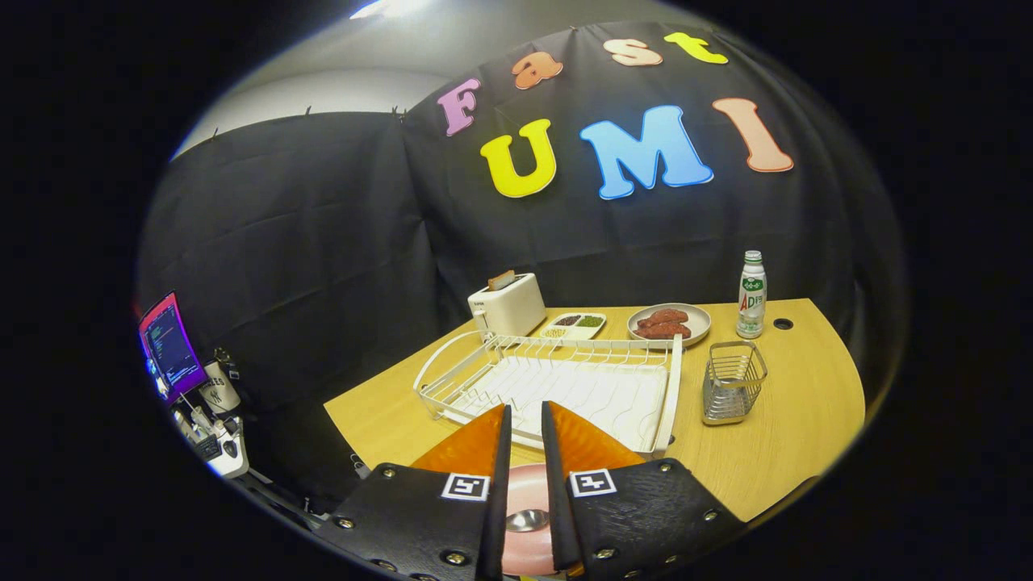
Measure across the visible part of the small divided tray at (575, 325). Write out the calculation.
Physical span ≈ 16.8 cm
Edge pixels: (544, 326), (604, 326)
Apparent span = 604 - 544 = 60 px
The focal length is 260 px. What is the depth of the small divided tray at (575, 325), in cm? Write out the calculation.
Depth = focal length * physical span / apparent span = 260 * 16.8 / 60 = 72.8 cm
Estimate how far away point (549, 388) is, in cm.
45.3
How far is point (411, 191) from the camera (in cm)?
112.6
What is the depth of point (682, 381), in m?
0.37
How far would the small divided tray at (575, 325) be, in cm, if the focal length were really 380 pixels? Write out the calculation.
Depth = focal length * physical span / apparent span = 380 * 16.8 / 60 = 106.4 cm
